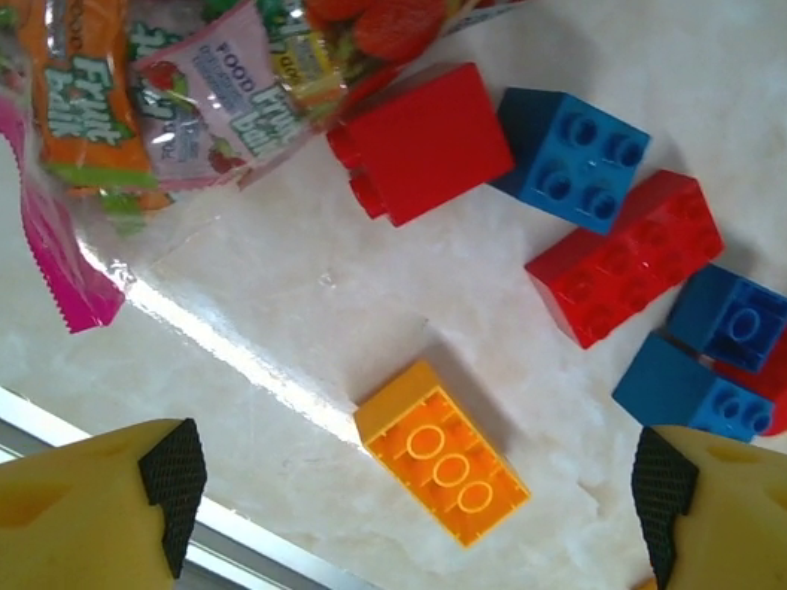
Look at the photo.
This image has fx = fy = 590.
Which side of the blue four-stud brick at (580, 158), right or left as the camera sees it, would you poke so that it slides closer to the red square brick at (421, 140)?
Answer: right
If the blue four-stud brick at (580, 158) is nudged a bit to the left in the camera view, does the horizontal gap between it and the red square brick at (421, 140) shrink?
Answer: yes
